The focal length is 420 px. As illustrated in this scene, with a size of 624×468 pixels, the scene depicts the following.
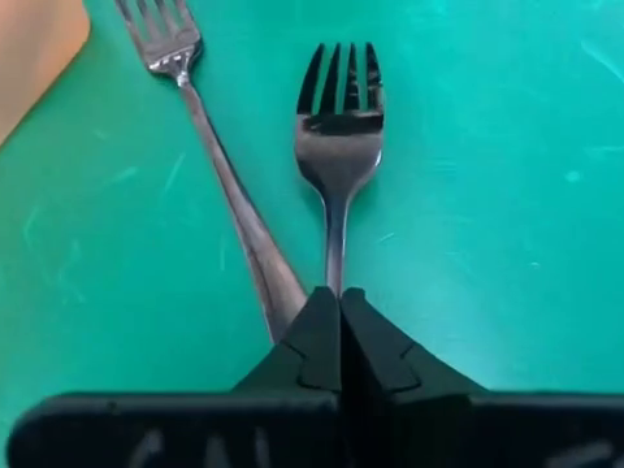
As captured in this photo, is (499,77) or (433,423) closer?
(433,423)

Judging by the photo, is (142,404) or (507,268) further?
(507,268)

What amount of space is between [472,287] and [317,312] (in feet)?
0.122

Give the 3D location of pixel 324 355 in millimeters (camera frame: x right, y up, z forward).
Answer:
(2, -20, 70)

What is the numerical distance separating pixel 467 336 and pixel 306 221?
0.147ft

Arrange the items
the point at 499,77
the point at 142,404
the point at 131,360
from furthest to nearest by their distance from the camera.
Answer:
the point at 499,77 > the point at 131,360 > the point at 142,404

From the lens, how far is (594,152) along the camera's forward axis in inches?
4.32

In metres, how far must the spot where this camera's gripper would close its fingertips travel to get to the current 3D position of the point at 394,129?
0.050

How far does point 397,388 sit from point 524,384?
0.045m

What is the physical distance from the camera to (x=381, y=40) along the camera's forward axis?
0.124 m

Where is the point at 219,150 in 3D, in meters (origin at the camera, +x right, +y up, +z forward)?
(-0.025, 0.022, 0.112)

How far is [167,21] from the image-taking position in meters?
0.128

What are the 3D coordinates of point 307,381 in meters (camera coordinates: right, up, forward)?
(-0.001, -0.022, 0.062)

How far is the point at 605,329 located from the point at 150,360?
3.99 inches

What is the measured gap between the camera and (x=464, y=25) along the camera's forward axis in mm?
124

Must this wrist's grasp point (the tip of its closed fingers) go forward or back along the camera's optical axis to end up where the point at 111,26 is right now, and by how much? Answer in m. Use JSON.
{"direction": "forward", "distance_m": 0.022}

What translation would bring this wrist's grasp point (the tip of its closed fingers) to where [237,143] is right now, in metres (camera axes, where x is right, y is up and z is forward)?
(-0.026, 0.043, 0.005)

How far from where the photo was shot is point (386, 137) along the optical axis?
0.113m

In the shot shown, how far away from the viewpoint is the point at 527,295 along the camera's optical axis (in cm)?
9.8

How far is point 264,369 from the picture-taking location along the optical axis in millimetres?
65

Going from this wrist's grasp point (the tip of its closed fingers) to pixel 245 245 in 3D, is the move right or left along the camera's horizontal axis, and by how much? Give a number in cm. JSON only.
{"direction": "left", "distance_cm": 2.2}

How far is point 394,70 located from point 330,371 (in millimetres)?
89

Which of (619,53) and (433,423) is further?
(619,53)

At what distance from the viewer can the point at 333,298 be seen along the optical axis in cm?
9.5

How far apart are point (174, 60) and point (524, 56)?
0.326 ft

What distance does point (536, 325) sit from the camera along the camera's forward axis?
0.095 m

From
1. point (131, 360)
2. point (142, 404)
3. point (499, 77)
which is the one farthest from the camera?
point (499, 77)
